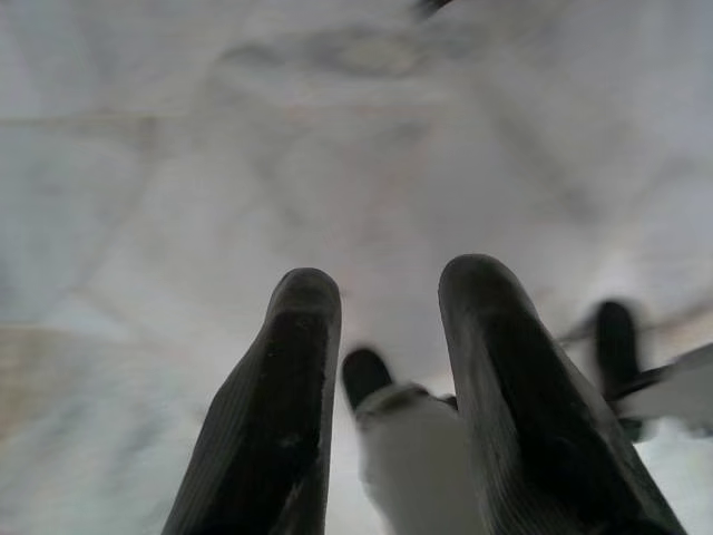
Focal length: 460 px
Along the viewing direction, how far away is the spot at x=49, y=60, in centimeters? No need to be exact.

around 78 centimeters

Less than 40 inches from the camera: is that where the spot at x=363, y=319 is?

yes

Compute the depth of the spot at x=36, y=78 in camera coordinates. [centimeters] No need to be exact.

around 77 centimeters

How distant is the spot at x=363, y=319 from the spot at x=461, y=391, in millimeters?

around 556 millimeters

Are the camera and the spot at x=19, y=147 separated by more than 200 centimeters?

no

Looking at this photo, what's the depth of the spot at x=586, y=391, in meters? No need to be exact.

around 0.07 meters

